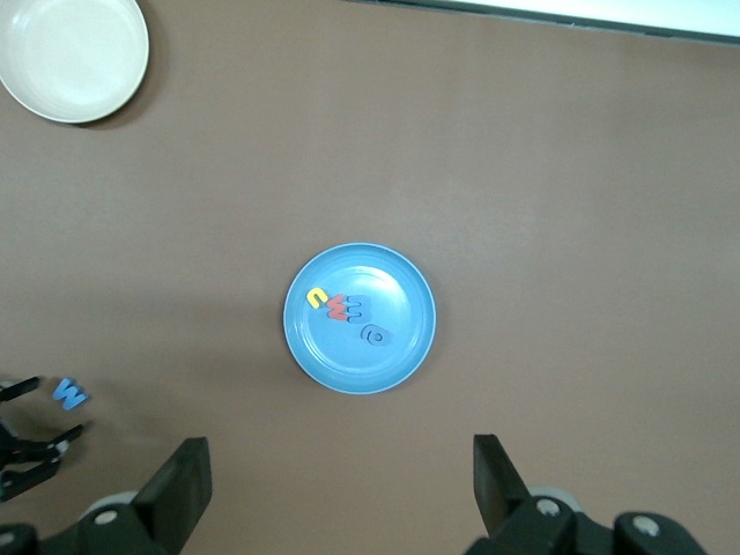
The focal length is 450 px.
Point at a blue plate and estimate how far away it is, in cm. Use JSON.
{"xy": [357, 361], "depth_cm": 60.0}
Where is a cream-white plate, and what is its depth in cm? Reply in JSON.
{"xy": [72, 53], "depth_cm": 57.6}
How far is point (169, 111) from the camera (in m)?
0.590
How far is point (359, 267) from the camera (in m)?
0.597
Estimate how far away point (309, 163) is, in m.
0.595
